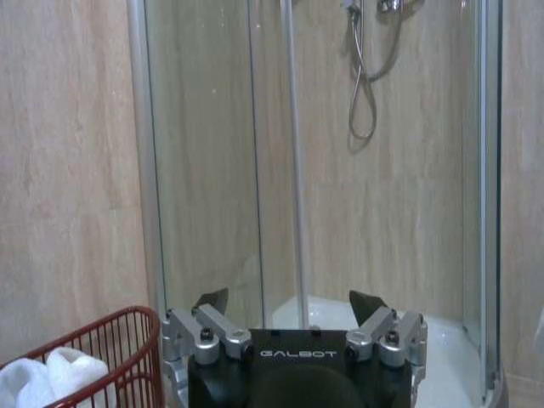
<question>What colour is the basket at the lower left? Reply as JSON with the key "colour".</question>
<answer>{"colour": "red"}</answer>
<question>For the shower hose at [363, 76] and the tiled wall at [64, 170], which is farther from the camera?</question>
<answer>shower hose</answer>
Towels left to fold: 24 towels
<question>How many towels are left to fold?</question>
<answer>24 towels</answer>
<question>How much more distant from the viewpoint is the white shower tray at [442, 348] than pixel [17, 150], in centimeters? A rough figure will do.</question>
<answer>47</answer>
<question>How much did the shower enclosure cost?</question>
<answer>The photo can't tell me what the shower enclosure cost.</answer>
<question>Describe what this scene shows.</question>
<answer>A robot gripper is in front of a corner shower with glass panels, a white base and a hose hanging on the wall. The walls are beige with a stone-like pattern. At the lower left, a wire basket holds white cloth.</answer>
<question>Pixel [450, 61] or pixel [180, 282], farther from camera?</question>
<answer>pixel [450, 61]</answer>
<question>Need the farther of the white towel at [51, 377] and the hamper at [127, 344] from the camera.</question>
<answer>hamper</answer>
